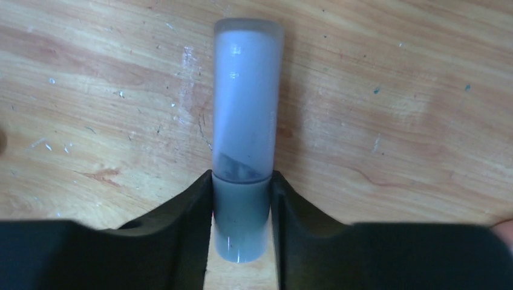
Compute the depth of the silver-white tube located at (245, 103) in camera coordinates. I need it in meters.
Roughly 0.110 m from the viewpoint.

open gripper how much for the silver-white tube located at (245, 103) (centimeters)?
Probably around 2.9 cm.

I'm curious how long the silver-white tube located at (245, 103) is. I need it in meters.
It measures roughly 0.113 m.

